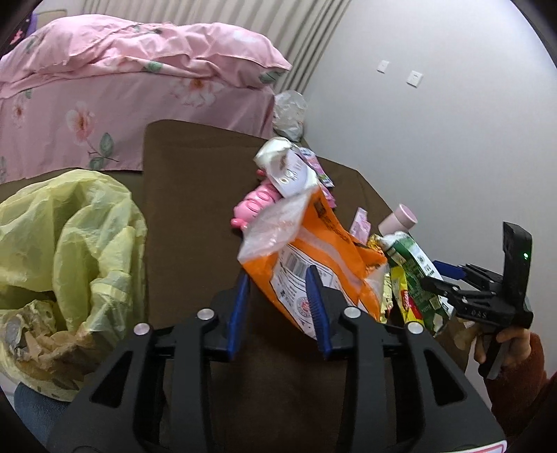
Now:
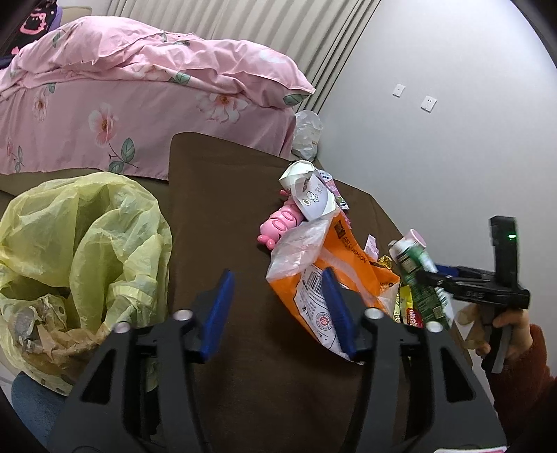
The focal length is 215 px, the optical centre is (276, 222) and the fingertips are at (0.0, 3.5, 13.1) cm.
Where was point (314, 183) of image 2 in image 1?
[292, 160]
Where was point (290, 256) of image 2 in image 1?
[264, 234]
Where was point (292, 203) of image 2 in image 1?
[269, 182]
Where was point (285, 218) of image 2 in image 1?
[260, 199]
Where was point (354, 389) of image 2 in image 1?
[342, 383]
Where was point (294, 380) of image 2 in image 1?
[276, 372]
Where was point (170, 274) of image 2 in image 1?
[144, 267]
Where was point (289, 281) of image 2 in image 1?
[264, 261]
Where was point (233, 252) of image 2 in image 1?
[206, 238]
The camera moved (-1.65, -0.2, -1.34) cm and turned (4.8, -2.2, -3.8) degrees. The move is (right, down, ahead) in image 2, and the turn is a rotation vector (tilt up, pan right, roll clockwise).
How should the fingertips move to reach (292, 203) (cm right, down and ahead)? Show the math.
Same point in image 1: (269, 182)
Lens distortion: small
Without the rotation = (269, 182) rotated by (-4.8, 2.2, 3.8) degrees = (279, 200)
Disparity in x = 279 - 292 = -13 px
Pixels from centre = 279 - 276 = 3 px
Depth = (focal length * move right - pixels from centre * move ahead) / disparity = (215 * (-1.65) - 3 * (-1.34)) / (-13) = (-354.75 - (-4.02)) / (-13) = -350.73 / (-13) = 27.0 cm
Right of the camera = (x - centre x) * depth / focal length = (292 - 276) * 27.0 / 215 = 2.0 cm
Down from the camera = (y - centre y) * depth / focal length = (203 - 222) * 27.0 / 215 = -2.4 cm
Offset = (right, down, depth) - fingertips = (2.0, -2.4, 27.0) - (0.0, 3.5, 13.1) = (2.0, -5.9, 13.9) cm
Between the fingers? no
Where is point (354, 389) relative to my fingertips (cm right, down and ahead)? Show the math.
Same point in image 1: (342, 383)
Lens distortion: too large to triangulate
Depth by eye ~ 14.2 cm
Right of the camera ~ 7.2 cm
Down from the camera ~ 15.3 cm
Offset = (right, down, depth) - fingertips = (7.2, 15.3, 14.2) - (0.0, 3.5, 13.1) = (7.2, 11.8, 1.1) cm
Between the fingers? no
